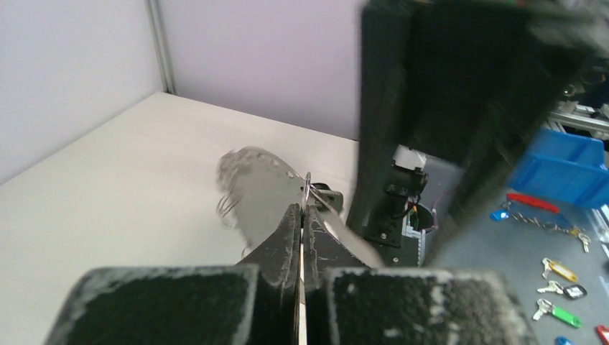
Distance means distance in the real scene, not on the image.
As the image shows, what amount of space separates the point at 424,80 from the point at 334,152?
689mm

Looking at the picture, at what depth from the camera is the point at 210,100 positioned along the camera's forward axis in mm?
1039

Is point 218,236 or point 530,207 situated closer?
point 218,236

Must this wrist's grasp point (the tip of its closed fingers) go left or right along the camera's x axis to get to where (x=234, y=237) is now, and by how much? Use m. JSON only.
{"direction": "left", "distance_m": 0.136}

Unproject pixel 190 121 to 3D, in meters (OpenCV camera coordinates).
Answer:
(-0.332, -0.149, 0.886)

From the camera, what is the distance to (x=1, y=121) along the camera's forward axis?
61.4 cm

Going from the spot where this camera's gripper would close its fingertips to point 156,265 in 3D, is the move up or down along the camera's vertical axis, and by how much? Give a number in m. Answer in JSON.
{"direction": "down", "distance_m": 0.142}

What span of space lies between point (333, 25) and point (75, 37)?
611 mm

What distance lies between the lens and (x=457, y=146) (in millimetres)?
171

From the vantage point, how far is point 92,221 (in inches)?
23.20

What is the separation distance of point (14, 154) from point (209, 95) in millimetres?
530

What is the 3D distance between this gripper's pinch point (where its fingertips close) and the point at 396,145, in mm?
62

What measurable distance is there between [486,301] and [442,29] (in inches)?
4.95

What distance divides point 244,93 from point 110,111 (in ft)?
1.255

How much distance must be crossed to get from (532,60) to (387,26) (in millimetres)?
54

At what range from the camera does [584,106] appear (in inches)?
44.92

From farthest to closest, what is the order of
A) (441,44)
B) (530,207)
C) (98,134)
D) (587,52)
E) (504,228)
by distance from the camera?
(98,134)
(530,207)
(504,228)
(441,44)
(587,52)

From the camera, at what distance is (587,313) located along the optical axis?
0.531m

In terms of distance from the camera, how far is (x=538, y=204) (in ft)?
2.392

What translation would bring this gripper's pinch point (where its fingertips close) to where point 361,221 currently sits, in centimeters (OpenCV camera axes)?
(3.0, 0.6, 0.7)

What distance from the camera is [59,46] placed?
2.229ft

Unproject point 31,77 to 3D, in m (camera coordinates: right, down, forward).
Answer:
(-0.578, -0.202, 0.645)

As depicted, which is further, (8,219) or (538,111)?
(8,219)

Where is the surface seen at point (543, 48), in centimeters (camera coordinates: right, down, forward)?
(7.9, -4.2, 10.2)

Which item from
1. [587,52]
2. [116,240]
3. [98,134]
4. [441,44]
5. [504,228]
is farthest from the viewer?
[98,134]

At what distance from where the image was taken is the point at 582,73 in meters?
0.099

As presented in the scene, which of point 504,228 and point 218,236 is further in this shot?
point 504,228
